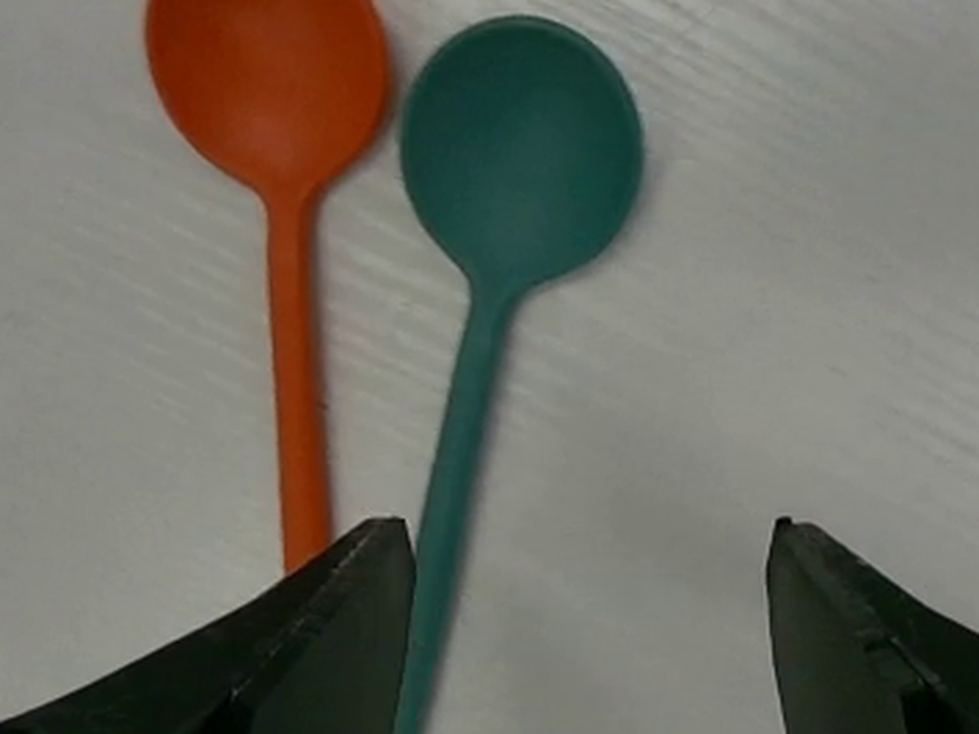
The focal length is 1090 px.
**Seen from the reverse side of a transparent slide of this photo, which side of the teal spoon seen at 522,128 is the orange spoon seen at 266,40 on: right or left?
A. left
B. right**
B.

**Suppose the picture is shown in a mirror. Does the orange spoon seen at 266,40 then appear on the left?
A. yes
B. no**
B.

